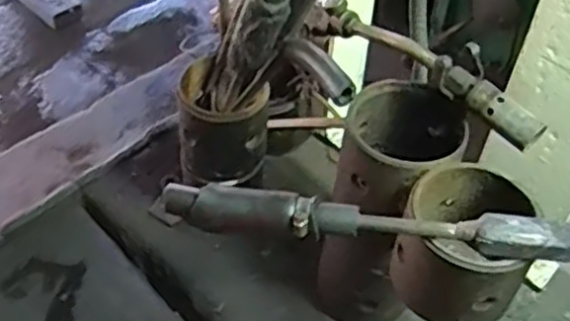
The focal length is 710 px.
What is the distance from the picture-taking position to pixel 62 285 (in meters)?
0.689

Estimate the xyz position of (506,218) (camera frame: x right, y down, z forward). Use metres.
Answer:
(0.136, 0.036, 0.439)

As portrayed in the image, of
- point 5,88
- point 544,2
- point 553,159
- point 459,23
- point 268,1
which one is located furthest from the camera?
point 5,88

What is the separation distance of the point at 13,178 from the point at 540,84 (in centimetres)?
155.3

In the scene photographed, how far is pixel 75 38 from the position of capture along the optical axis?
268.6 centimetres

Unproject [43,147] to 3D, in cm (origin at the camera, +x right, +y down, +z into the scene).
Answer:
(-67.8, -3.6, 199.3)

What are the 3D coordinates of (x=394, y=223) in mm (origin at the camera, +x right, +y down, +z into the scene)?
(70, 40, 453)

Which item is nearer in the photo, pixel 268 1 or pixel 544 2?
pixel 268 1

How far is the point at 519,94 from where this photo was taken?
800 millimetres

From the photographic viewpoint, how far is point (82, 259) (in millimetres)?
707

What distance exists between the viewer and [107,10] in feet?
9.179

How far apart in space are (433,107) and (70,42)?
234.7 cm

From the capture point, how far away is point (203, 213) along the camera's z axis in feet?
1.507

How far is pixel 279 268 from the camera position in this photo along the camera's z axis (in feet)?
2.282

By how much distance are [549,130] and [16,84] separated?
7.045 feet

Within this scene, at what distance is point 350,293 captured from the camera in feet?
2.043

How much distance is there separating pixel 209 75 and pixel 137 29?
2273 millimetres

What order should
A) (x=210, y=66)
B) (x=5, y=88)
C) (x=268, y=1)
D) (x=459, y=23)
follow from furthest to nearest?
(x=5, y=88)
(x=459, y=23)
(x=210, y=66)
(x=268, y=1)

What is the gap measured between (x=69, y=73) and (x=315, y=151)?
197.3cm

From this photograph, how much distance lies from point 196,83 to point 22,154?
148.1cm

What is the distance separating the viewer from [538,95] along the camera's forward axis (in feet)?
2.560

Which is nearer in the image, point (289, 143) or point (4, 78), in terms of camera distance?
point (289, 143)

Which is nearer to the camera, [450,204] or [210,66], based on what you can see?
[450,204]
